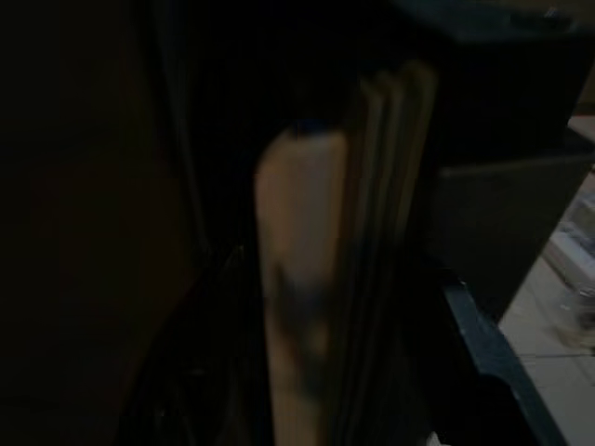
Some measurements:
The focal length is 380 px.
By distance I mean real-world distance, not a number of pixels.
Distance from point column 576, row 348 to point column 353, row 139? Reply in plain English.
I get 1.155 m.
Which sits further from the lens, point column 475, row 237 or point column 363, row 421? Reply in plain English.
The more distant is point column 363, row 421.
Give me the depth of point column 355, row 427. Reply in plain English.
Around 0.143 m.
Checking: how far is point column 353, row 139 from my camera right now? Reply in plain English.
Somewhere near 0.082 m.
How far away does point column 576, row 348 sit from the point where this was shot? Reply in plain English.
Maybe 0.947 m.
